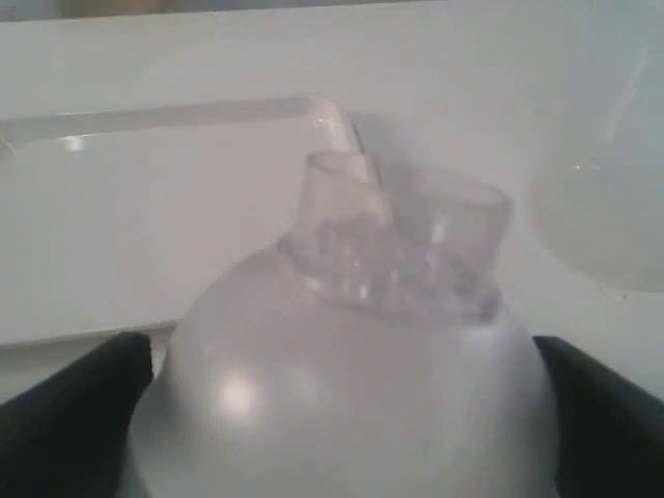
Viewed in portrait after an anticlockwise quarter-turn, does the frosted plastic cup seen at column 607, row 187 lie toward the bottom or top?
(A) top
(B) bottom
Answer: (A)
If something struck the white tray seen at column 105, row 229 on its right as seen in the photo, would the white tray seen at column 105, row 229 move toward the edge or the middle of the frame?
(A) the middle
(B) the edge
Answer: (B)
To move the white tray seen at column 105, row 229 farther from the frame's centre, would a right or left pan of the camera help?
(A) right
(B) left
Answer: (A)
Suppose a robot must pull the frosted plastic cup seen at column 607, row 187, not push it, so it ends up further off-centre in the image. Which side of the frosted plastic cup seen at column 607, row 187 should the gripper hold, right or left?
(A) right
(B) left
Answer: (A)
